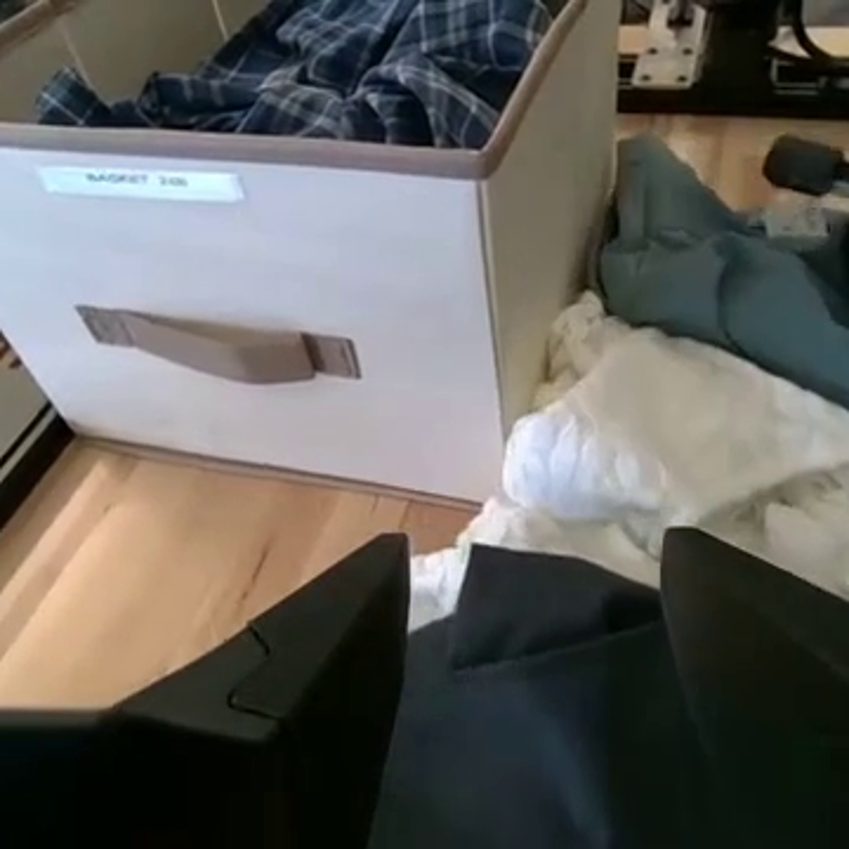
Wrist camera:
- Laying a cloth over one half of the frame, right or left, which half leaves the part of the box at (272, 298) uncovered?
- right
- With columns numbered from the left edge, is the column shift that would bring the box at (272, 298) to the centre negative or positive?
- positive
